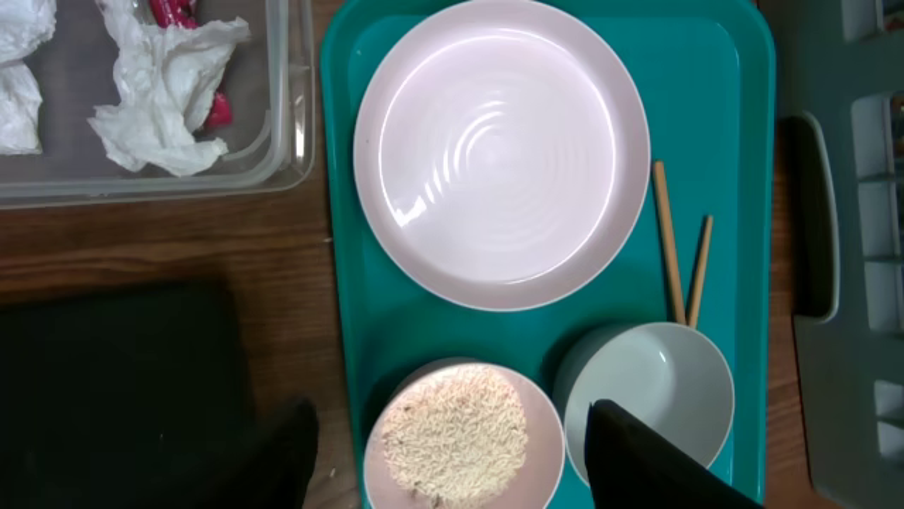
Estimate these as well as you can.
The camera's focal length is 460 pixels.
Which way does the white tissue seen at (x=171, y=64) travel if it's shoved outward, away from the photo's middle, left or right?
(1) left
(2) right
(1) left
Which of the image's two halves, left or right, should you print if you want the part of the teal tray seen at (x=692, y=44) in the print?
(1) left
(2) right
(2) right
